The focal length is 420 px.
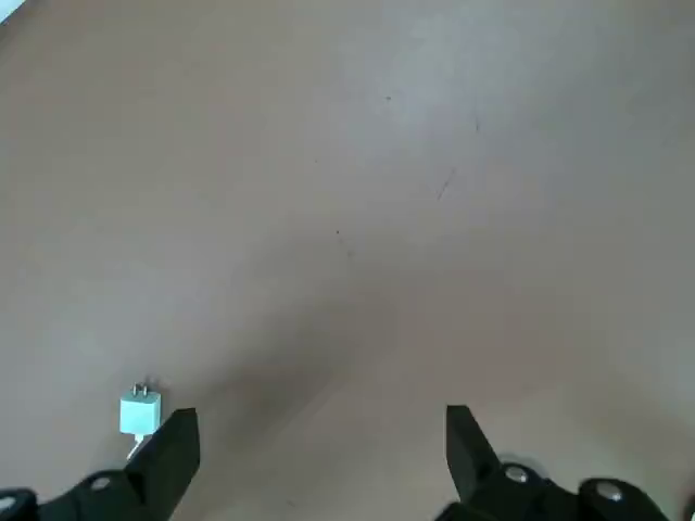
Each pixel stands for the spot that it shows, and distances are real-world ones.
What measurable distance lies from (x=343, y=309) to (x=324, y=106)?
0.228m

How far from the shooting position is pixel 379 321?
49.7cm

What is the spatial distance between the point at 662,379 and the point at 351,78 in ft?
1.680

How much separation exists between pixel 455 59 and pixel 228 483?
57.9cm

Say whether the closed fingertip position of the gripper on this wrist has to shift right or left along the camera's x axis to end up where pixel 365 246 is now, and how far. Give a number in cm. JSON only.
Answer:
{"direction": "right", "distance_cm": 2.7}

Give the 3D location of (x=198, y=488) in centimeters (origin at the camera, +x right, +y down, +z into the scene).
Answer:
(-19.7, 29.7, 54.6)

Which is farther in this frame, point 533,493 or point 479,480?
point 479,480

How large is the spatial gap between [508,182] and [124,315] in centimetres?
47.1

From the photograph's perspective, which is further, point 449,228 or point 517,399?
point 517,399

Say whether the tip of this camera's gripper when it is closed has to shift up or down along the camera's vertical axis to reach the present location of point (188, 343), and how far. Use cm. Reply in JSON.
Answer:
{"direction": "down", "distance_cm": 4.3}

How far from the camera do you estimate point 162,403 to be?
0.522m

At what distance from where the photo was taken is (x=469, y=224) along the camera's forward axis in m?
0.473

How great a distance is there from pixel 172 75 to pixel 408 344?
1.311 feet

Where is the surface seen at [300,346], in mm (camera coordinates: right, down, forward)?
(-58, 101, 505)

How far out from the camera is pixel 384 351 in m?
0.505

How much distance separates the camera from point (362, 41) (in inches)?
17.18

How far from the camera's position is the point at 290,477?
1.774 ft

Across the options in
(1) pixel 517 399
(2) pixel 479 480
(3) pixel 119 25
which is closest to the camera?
(2) pixel 479 480

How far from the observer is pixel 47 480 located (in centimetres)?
54.5

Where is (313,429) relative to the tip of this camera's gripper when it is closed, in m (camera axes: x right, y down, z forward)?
(-0.036, 0.155, 0.371)

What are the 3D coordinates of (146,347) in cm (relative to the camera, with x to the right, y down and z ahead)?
(-24.6, 10.4, 50.8)

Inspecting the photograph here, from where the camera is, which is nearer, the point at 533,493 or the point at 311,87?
the point at 533,493

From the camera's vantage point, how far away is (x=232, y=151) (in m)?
0.461

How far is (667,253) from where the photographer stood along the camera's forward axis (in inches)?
18.76

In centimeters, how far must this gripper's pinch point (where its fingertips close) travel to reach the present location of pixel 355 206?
33.7

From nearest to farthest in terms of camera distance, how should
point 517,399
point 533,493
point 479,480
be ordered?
point 533,493 < point 479,480 < point 517,399

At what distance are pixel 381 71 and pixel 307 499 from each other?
1.743 feet
